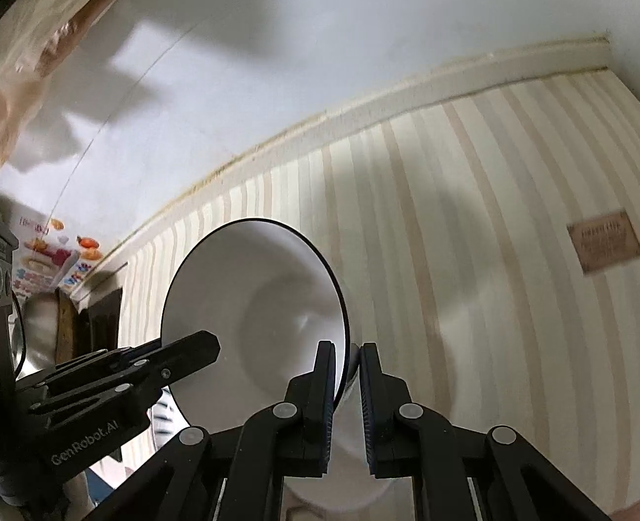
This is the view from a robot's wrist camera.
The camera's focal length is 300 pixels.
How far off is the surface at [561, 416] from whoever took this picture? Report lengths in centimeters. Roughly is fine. ~16 cm.
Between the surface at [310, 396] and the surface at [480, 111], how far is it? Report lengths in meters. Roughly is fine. ~0.34 m.
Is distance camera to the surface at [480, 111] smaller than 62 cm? Yes.
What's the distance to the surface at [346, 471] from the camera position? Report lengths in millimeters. ~213 mm.
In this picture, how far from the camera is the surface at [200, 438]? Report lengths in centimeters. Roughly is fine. ~6 cm.
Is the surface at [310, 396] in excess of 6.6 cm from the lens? Yes.
